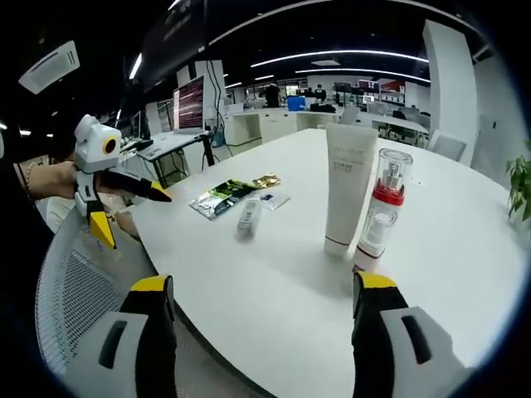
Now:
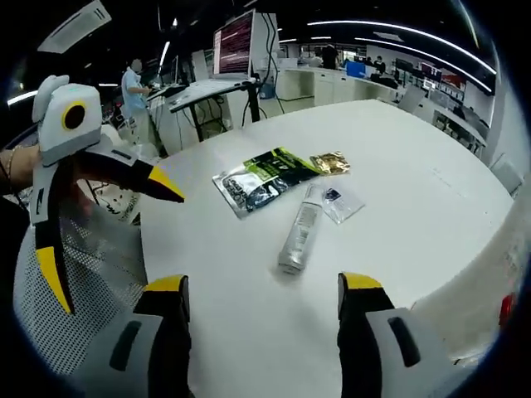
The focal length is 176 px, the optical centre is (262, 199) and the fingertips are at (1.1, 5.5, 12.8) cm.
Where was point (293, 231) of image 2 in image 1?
[242, 214]
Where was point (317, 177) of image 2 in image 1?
[257, 190]
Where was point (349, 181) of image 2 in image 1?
[279, 188]
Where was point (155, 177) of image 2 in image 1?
[155, 186]
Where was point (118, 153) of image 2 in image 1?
[129, 173]
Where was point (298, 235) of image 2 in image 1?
[245, 214]
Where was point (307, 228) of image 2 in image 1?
[250, 210]
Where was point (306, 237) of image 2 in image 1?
[251, 214]
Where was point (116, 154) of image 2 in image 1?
[128, 174]
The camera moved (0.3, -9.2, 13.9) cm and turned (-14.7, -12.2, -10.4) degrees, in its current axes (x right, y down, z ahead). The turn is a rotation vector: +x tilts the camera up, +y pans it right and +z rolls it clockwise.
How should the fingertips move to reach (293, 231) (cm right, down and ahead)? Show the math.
In image 1: (242, 214)
Lens distortion: small
Without the rotation = (242, 214) rotated by (14.7, 12.2, 10.4) degrees = (281, 168)
Disparity in y = 168 − 231 = -63 px
Pixels from centre = 168 − 199 = -31 px
Depth = (focal length × move down − pixels from centre × move ahead) / disparity = (176 × (-9.2) − (-31) × 13.9) / (-63) = (-1619.2 − (-430.9)) / (-63) = -1188.3 / (-63) = 18.9 cm
Right of the camera = (x − centre x) × depth / focal length = (293 − 262) × 18.9 / 176 = 3.3 cm
Down from the camera = (y − centre y) × depth / focal length = (231 − 199) × 18.9 / 176 = 3.4 cm
Offset = (right, down, depth) − fingertips = (3.3, 3.4, 18.9) − (1.1, 5.5, 12.8) = (2.2, -2.1, 6.1) cm
Is that point where the fingertips would close? no
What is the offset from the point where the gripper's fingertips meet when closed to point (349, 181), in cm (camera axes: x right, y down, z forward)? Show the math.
In image 1: (279, 188)
Lens distortion: small
Without the rotation = (279, 188) rotated by (14.7, 12.2, 10.4) degrees = (326, 147)
Disparity in y = 147 − 181 = -34 px
Pixels from centre = 147 − 199 = -52 px
Depth = (focal length × move down − pixels from centre × move ahead) / disparity = (176 × (-9.2) − (-52) × 13.9) / (-34) = (-1619.2 − (-722.8)) / (-34) = -896.4 / (-34) = 26.4 cm
Right of the camera ≈ 14.3 cm
Down from the camera ≈ -3.1 cm
Offset = (right, down, depth) − fingertips = (14.3, -3.1, 26.4) − (1.1, 5.5, 12.8) = (13.2, -8.6, 13.6) cm
Is that point where the fingertips would close? no
